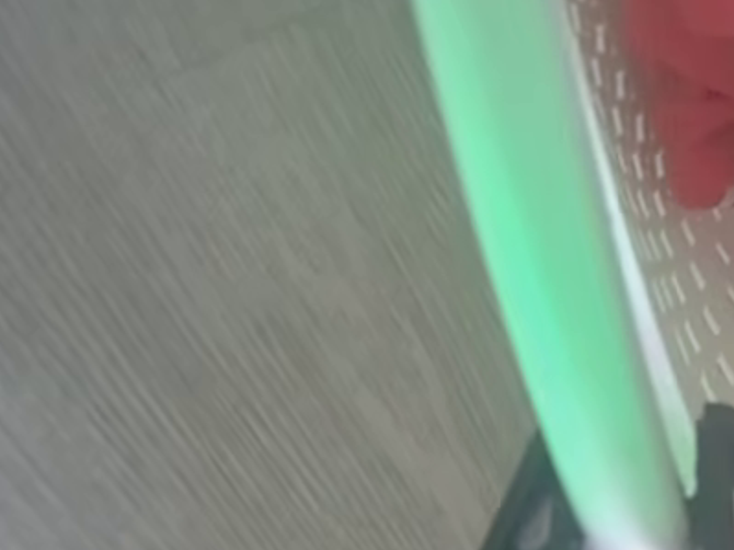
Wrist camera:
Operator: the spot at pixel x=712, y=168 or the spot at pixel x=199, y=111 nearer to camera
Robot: The spot at pixel x=712, y=168.
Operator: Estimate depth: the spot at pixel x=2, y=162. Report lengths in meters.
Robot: 0.301 meters.
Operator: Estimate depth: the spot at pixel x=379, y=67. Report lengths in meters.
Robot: 0.275 meters.
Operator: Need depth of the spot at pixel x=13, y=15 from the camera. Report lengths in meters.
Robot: 0.285 meters.
